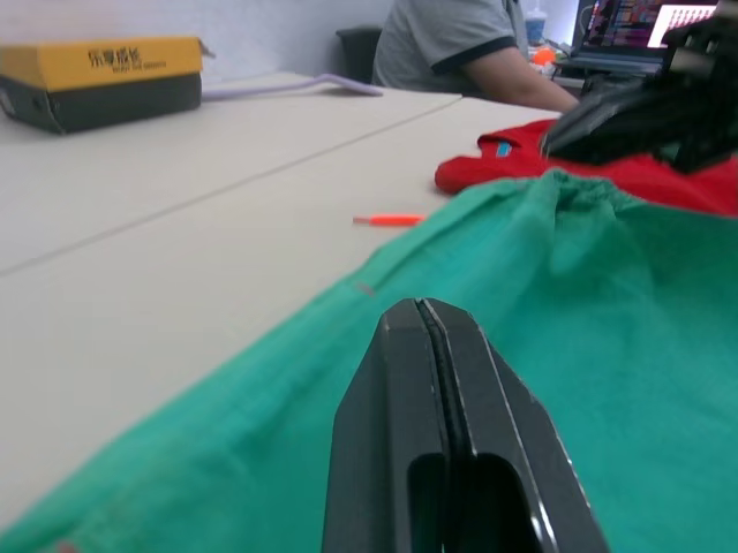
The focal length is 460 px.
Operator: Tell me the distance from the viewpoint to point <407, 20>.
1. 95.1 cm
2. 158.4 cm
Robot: 1. 95.1 cm
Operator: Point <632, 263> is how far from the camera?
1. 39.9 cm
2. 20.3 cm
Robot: 2. 20.3 cm
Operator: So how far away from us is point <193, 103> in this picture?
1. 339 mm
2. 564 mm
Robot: 2. 564 mm
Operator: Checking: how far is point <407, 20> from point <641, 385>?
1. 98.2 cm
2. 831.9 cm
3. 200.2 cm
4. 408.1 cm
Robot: 1. 98.2 cm
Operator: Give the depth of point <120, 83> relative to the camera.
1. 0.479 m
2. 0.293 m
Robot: 1. 0.479 m
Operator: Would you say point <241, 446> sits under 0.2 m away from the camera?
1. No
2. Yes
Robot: 2. Yes
